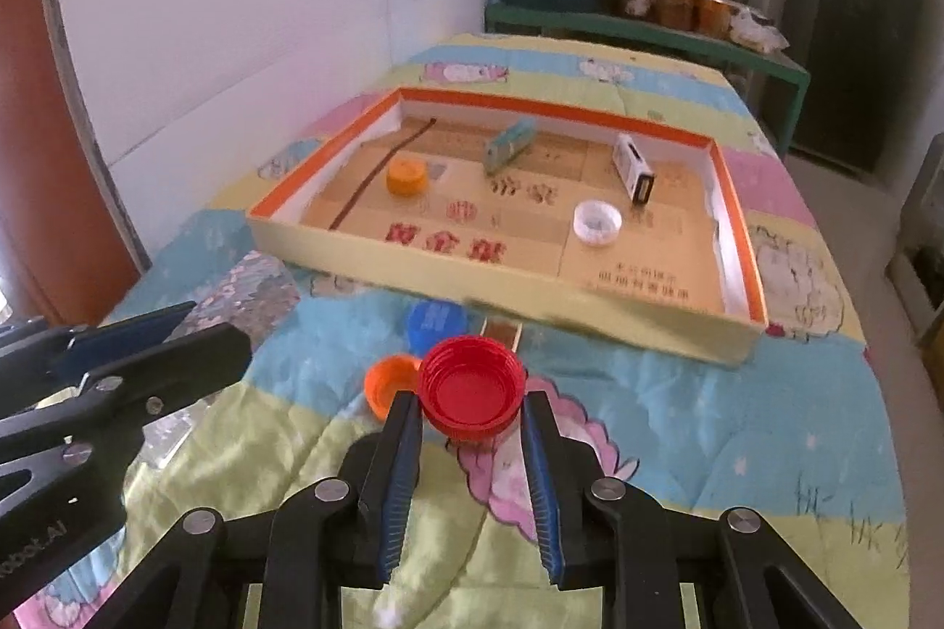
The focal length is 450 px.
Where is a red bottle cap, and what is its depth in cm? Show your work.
Position in the image: (472, 382)
Endpoints: (417, 388), (524, 388)
Span in pixels = 524 - 417 = 107 px
Physical span ≈ 2.9 cm
Distance from the camera = focal length × physical span / span in pixels = 450 × 2.9 / 107 = 12.2 cm
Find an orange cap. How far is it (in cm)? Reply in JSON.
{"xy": [407, 179], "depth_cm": 29.9}
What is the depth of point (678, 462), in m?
0.173
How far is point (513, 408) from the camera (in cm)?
11.6
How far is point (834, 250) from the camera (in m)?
1.136
